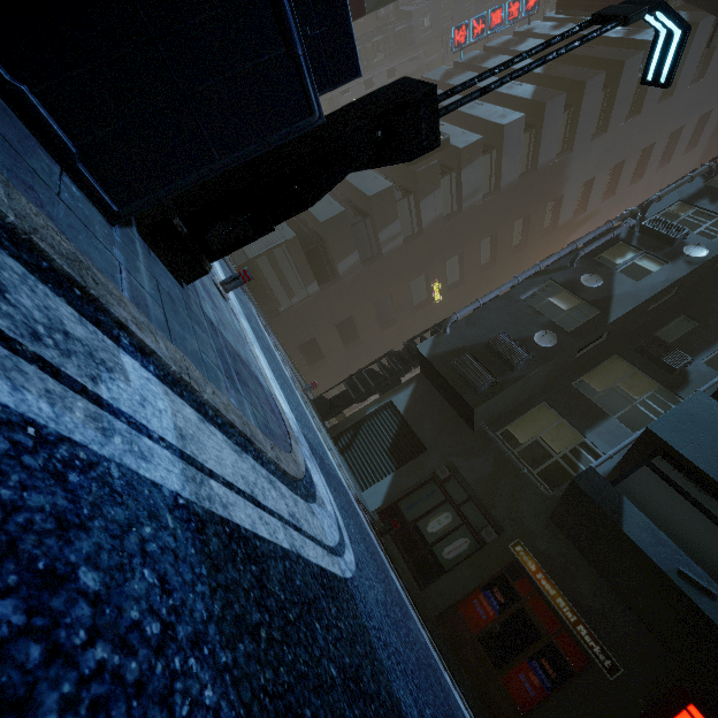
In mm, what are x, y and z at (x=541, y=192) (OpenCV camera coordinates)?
(12805, -11665, 25915)

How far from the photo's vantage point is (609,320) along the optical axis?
11.2 metres

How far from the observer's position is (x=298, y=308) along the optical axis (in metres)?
22.4

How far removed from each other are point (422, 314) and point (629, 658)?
896 inches

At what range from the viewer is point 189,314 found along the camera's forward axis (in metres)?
3.16

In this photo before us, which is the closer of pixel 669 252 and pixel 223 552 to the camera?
pixel 223 552

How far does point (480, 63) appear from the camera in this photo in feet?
89.9

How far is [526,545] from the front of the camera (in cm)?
946

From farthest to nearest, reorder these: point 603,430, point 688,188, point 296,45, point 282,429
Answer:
point 688,188, point 603,430, point 282,429, point 296,45

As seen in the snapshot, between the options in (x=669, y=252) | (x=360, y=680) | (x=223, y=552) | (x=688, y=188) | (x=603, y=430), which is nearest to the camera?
(x=223, y=552)

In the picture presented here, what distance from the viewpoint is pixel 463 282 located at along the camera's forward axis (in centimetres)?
2836

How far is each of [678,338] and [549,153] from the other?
1761 cm

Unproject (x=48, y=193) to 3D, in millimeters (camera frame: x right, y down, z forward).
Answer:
(-1492, -794, 1785)

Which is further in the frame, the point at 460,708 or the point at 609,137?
the point at 609,137

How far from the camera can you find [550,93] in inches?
864

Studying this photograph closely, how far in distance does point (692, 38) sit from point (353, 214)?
24.7m

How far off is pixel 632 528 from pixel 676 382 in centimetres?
673

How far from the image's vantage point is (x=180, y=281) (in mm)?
3591

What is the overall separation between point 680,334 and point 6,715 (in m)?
16.1

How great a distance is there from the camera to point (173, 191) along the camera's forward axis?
98.3 inches

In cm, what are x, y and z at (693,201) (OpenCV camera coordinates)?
(1203, -565, 1327)

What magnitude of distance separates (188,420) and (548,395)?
39.9 feet

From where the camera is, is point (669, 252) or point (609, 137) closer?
point (669, 252)
